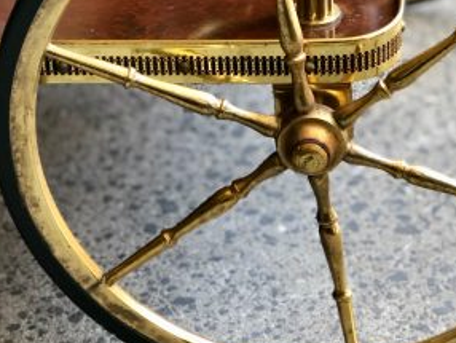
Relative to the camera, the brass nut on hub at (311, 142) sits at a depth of 35.2 inches.
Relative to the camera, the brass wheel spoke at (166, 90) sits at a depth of 35.2 inches.
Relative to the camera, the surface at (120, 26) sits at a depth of 36.7 inches.
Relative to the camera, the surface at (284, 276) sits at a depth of 40.6 inches.
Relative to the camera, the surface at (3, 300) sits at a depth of 40.0 inches.
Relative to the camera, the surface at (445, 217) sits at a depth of 42.4 inches.
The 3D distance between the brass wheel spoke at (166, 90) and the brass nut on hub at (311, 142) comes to 2.7 inches.
